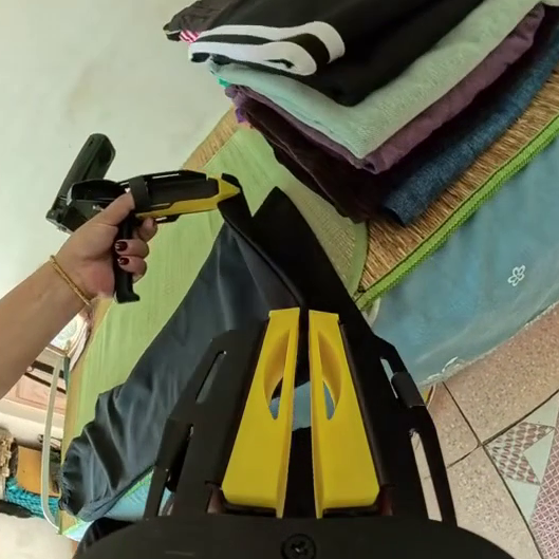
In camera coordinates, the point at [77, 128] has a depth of 84.6cm.
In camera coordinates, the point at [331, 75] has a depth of 18.5cm.
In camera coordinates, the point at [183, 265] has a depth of 60.8cm.
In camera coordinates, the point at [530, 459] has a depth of 42.2cm.
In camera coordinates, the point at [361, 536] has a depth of 3.9cm.
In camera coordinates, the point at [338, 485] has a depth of 5.5cm.
